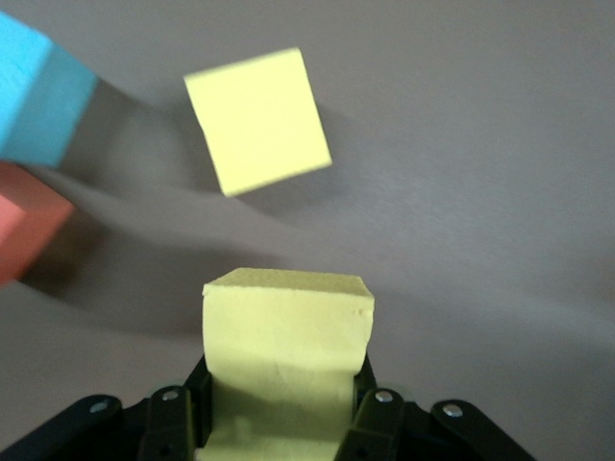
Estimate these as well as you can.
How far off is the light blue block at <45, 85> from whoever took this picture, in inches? 7.1 inches.
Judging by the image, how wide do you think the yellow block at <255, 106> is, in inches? 2.3 inches.
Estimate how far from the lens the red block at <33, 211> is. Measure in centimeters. 18.5 centimeters.
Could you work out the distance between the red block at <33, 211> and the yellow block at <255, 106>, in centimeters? 12.3 centimeters.
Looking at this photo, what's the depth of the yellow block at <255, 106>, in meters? 0.185 meters.
